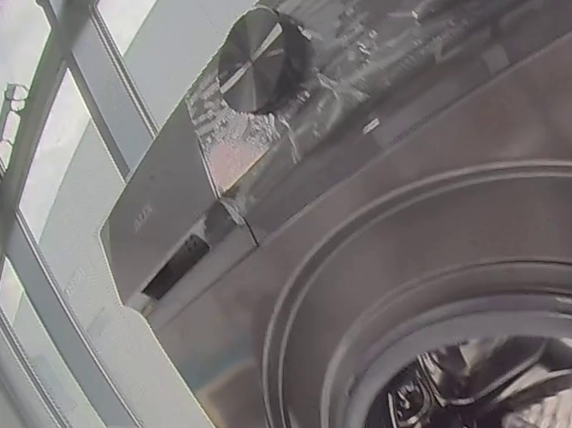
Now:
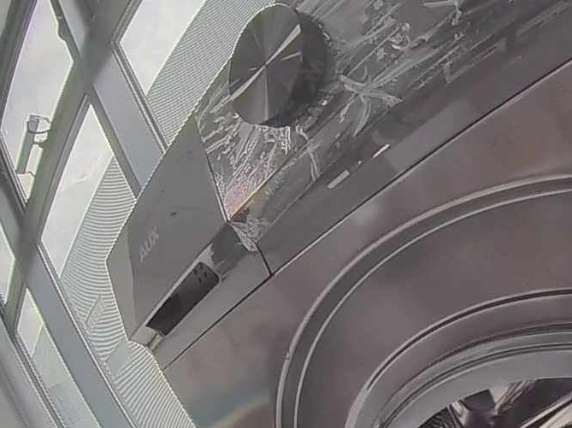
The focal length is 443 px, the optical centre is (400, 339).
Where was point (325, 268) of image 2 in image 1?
[305, 241]
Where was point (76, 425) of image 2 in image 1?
[58, 392]
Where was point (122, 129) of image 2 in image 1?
[99, 91]
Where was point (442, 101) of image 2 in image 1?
[405, 98]
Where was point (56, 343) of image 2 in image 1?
[36, 311]
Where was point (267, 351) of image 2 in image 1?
[253, 314]
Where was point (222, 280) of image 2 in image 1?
[212, 250]
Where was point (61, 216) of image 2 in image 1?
[38, 182]
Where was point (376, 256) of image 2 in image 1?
[349, 231]
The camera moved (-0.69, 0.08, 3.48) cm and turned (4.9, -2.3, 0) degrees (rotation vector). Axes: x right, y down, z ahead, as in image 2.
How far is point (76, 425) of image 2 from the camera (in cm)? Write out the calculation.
In image 1: (58, 392)
Lens distortion: too large to triangulate
Depth by eye ≈ 276.3 cm
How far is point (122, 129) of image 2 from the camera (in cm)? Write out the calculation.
In image 1: (99, 91)
Lens distortion: too large to triangulate
Depth by eye ≈ 126.5 cm
